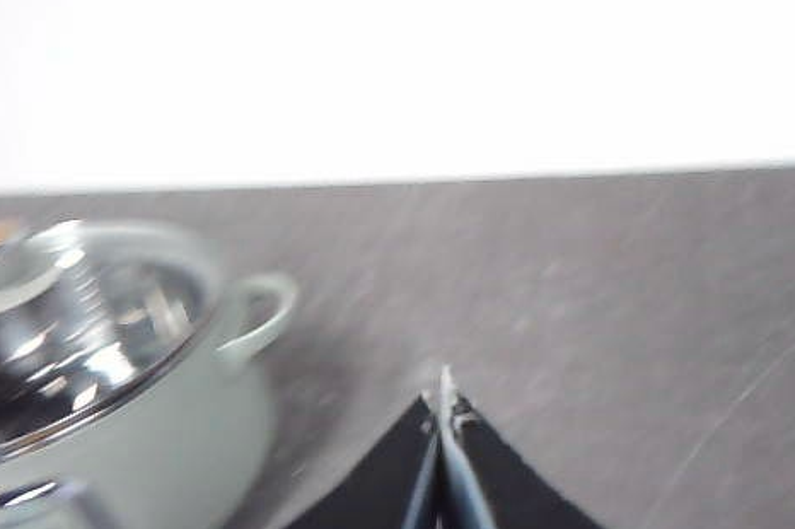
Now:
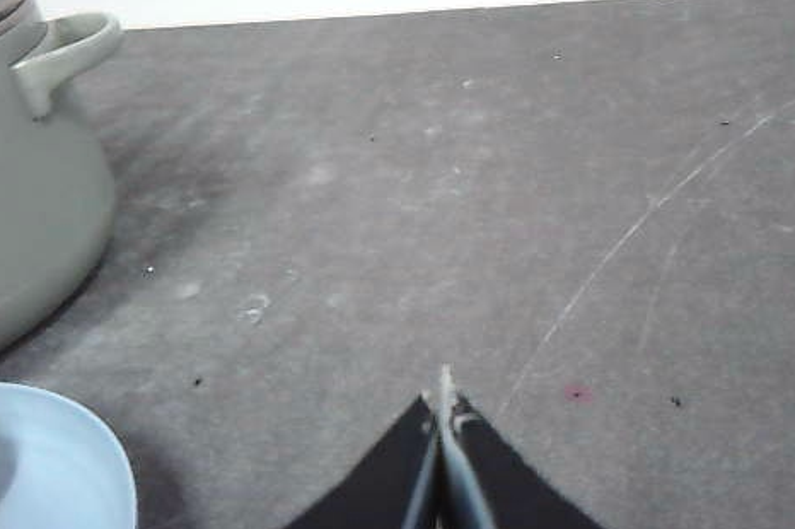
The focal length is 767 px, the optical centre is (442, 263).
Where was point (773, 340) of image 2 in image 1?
out of view
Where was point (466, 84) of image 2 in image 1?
[549, 270]
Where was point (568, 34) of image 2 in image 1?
[639, 213]
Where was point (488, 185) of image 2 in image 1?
[570, 393]
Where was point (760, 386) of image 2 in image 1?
out of view
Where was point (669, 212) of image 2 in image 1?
[724, 436]
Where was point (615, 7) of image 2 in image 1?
[682, 180]
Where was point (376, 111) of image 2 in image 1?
[472, 299]
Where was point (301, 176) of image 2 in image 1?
[413, 373]
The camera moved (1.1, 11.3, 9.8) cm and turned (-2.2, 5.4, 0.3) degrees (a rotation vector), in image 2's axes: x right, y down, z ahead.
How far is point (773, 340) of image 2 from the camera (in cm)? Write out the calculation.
In image 1: out of view, so can't triangulate
Depth ≈ 30.8 cm
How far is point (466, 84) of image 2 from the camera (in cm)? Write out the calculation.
In image 1: (549, 270)
Lens distortion: small
Without the rotation = (549, 270) rotated by (2.2, -5.4, -0.3) degrees = (476, 240)
Parallax in y = 240 − 84 = 156 px
Pixels from centre = 240 − 263 = -23 px
Depth = (focal length × move down − pixels from centre × move ahead) / parallax = (767 × 11.3 − (-23) × 9.8) / 156 = (8667.1 − (-225.4)) / 156 = 8892.5 / 156 = 57.0 cm
